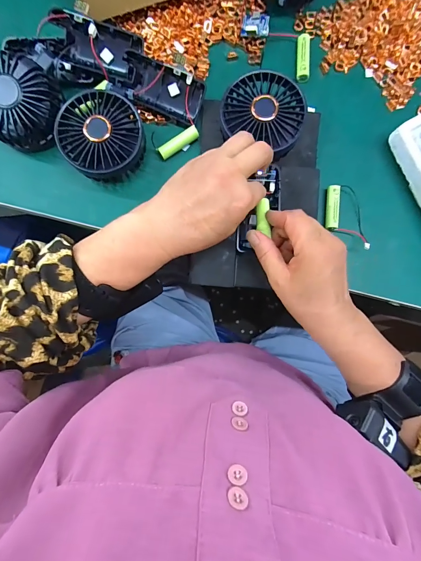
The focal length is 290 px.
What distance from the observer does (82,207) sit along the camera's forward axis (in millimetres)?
330

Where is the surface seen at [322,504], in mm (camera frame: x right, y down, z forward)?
(67, 135, 172)

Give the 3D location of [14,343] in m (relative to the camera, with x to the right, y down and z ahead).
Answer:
(-0.149, 0.048, 0.218)

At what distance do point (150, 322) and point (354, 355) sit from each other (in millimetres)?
340

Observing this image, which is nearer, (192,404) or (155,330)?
(192,404)

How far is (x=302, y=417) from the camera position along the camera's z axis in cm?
22.6

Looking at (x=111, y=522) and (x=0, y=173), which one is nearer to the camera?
(x=111, y=522)

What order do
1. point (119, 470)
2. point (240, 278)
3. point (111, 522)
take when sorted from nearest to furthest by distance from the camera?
point (111, 522)
point (119, 470)
point (240, 278)

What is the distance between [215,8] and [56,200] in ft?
0.96

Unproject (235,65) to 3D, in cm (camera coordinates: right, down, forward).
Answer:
(3.1, -25.8, 34.5)

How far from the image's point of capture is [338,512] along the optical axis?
16.8 cm

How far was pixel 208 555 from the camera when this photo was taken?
14.3 cm

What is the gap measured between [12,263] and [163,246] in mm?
120

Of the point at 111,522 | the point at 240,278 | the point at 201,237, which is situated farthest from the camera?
the point at 240,278

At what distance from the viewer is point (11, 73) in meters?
0.28

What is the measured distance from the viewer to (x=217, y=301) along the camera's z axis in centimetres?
105.4

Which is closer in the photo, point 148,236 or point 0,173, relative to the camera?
point 148,236

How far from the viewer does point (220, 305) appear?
1.05 m

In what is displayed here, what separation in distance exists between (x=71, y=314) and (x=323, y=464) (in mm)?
215

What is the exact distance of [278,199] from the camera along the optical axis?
1.010ft

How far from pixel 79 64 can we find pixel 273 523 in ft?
1.44

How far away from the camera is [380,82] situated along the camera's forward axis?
1.141ft

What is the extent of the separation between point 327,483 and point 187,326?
0.36 meters
